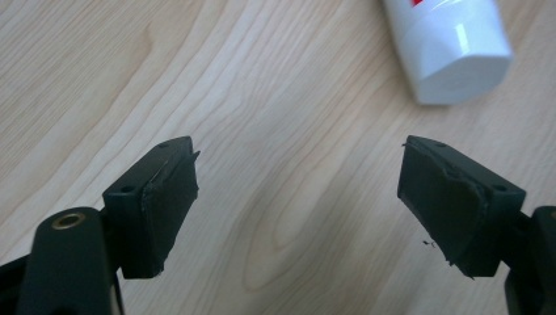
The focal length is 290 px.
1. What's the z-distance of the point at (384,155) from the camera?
About 5.4 inches.
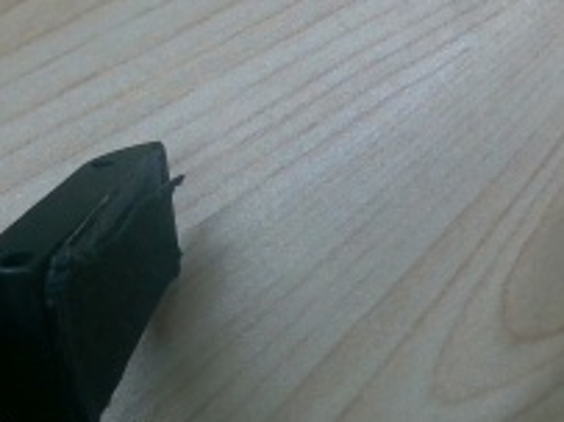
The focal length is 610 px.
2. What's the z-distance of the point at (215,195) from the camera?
About 4.4 inches.
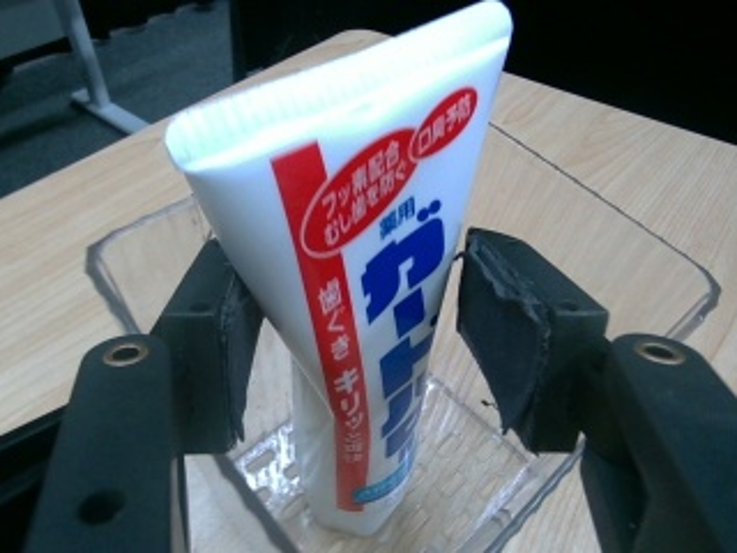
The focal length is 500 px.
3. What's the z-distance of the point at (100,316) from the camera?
About 8.9 inches.
